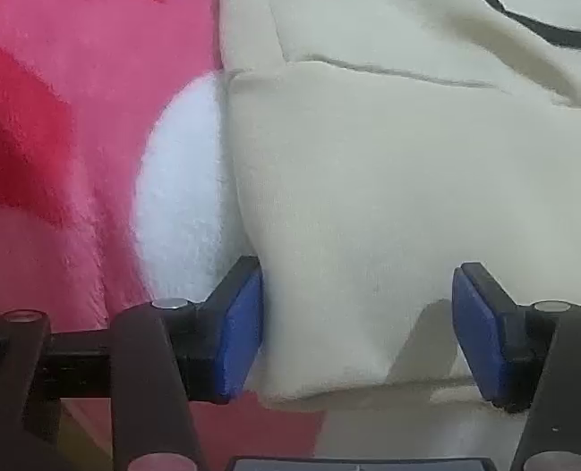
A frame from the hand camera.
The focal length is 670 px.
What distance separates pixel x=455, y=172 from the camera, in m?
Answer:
0.173 m
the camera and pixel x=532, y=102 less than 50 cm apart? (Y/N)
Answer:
Y
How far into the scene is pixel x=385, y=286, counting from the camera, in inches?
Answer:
6.2 in
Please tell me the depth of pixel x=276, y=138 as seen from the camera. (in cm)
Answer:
16.7 cm
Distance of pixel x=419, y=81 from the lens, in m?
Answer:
0.189 m
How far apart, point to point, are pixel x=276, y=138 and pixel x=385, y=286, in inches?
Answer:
1.8 in
